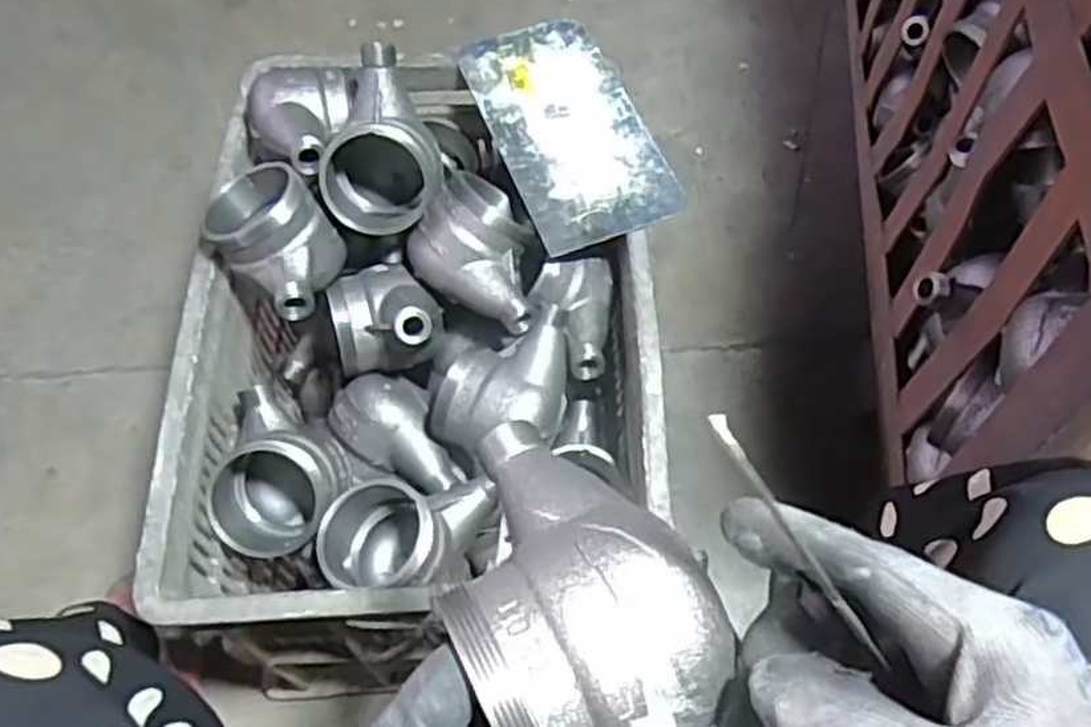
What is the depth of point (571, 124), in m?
0.77
